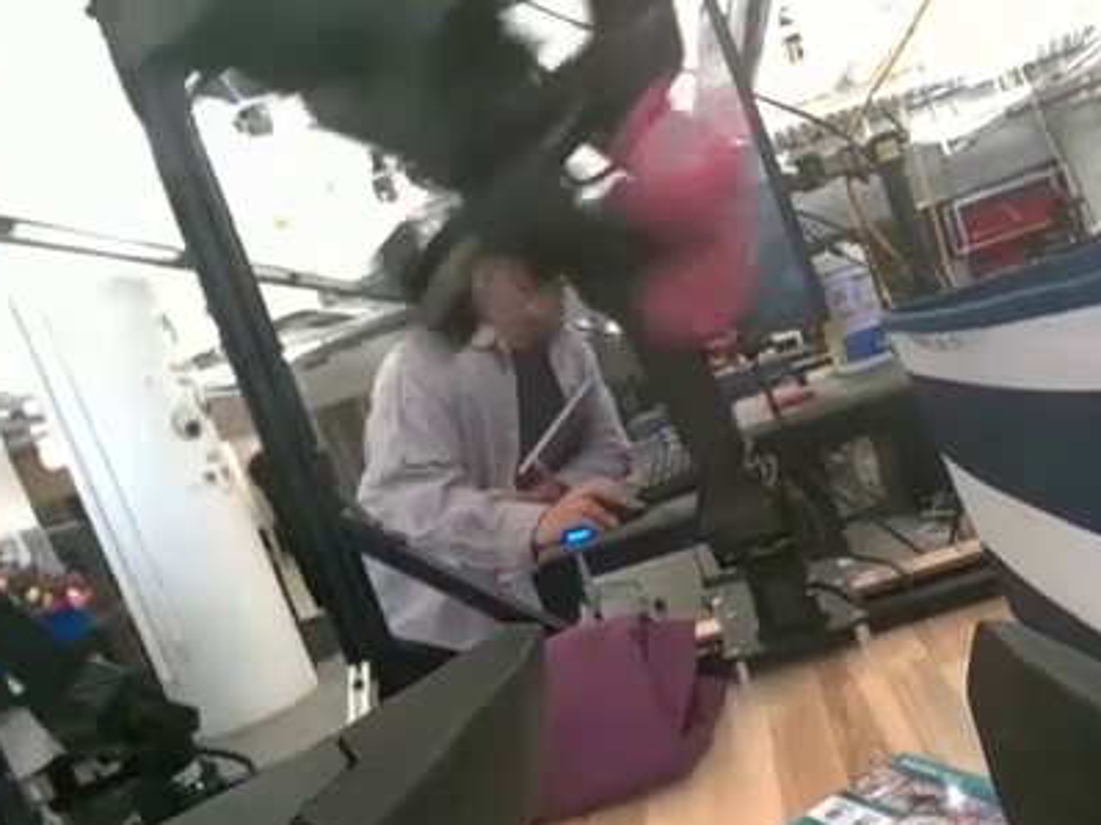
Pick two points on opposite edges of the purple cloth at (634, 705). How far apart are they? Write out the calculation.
True size ≈ 13.8 cm
Edge pixels: (628, 799), (640, 620)
Size in pixels = √((640 - 628)² + (799 - 620)²) = 179 px
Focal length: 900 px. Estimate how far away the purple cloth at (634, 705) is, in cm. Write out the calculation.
Distance = focal length · true size / size in pixels = 900 · 13.8 / 179 = 69.4 cm
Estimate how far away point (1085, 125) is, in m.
4.678
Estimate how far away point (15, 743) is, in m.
3.012
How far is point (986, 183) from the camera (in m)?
4.746
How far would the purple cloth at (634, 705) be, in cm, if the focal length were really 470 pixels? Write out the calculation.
Distance = focal length · true size / size in pixels = 470 · 13.8 / 179 = 36.2 cm
